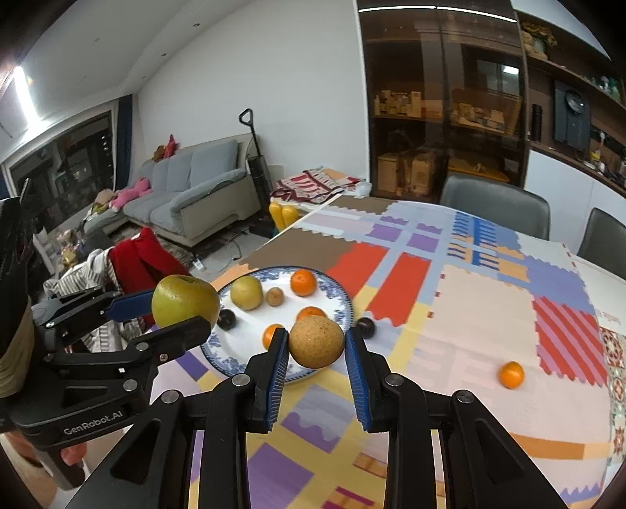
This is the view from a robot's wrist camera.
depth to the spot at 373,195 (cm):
133
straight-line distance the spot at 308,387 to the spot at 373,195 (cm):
126
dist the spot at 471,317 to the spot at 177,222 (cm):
191
